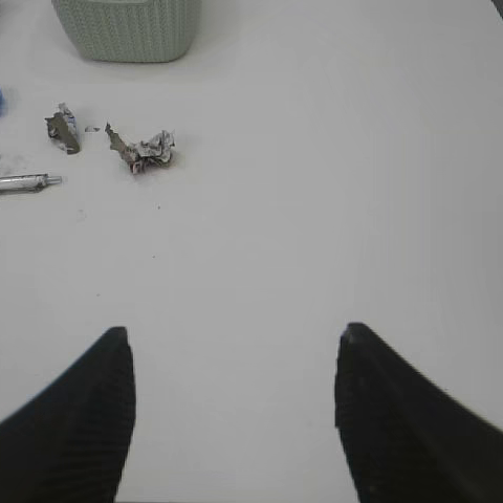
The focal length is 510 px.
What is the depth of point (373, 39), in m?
0.596
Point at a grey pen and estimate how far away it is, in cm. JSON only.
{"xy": [27, 182], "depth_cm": 44.1}
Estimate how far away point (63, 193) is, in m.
0.447
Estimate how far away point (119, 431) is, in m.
0.105
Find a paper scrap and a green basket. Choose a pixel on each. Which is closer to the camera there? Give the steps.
Paper scrap: at (155, 152), depth ≈ 46.1 cm
Green basket: at (108, 30), depth ≈ 52.0 cm
Comparison: 46.1 < 52.0
Closer to the camera: paper scrap
